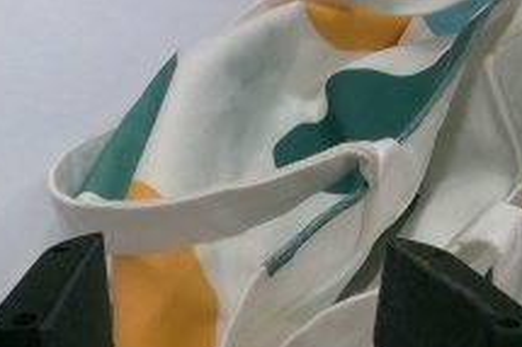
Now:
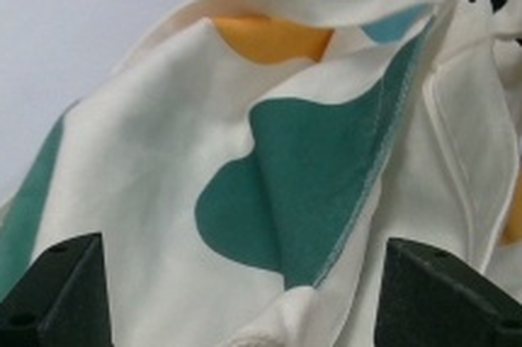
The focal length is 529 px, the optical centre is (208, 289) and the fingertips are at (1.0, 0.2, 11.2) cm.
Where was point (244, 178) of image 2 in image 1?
[316, 134]
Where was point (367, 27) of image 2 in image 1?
[436, 22]
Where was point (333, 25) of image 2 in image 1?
[410, 13]
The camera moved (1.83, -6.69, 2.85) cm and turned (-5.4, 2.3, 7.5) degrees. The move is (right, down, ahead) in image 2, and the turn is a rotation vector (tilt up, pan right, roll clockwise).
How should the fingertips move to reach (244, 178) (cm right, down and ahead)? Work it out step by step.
In image 1: (316, 134)
Lens distortion: small
With the camera's turn undone = (316, 134) rotated by (5.4, -2.3, -7.5) degrees = (272, 68)
Shift in y = 68 - 178 = -110 px
Pixels from centre = 68 - 289 = -221 px
Depth = (focal length · move down - pixels from centre · move ahead) / shift = (529 · (-6.69) - (-221) · 2.85) / (-110) = (-3539.01 - (-629.85)) / (-110) = -2909.16 / (-110) = 26.4 cm
Right of the camera = (x - centre x) · depth / focal length = (244 - 208) · 26.4 / 529 = 1.8 cm
Down from the camera = (y - centre y) · depth / focal length = (178 - 289) · 26.4 / 529 = -5.5 cm
From the fingertips = (right, down, depth) - fingertips = (1.8, -5.5, 26.4) - (1.0, 0.2, 11.2) = (0.8, -5.7, 15.2) cm
Is that point where the fingertips would close? no
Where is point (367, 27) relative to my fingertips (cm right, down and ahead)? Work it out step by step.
In image 1: (436, 22)
Lens distortion: small
With the camera's turn undone = (436, 22) rotated by (5.4, -2.3, -7.5) degrees = (382, -67)
Shift in y = -67 - 27 = -94 px
Pixels from centre = -67 - 289 = -356 px
Depth = (focal length · move down - pixels from centre · move ahead) / shift = (529 · (-6.69) - (-356) · 2.85) / (-94) = (-3539.01 - (-1014.6)) / (-94) = -2524.41 / (-94) = 26.9 cm
Right of the camera = (x - centre x) · depth / focal length = (367 - 208) · 26.9 / 529 = 8.1 cm
Down from the camera = (y - centre y) · depth / focal length = (27 - 289) · 26.9 / 529 = -13.3 cm
From the fingertips = (right, down, depth) - fingertips = (8.1, -13.3, 26.9) - (1.0, 0.2, 11.2) = (7.1, -13.5, 15.7) cm
Is that point where the fingertips would close? no
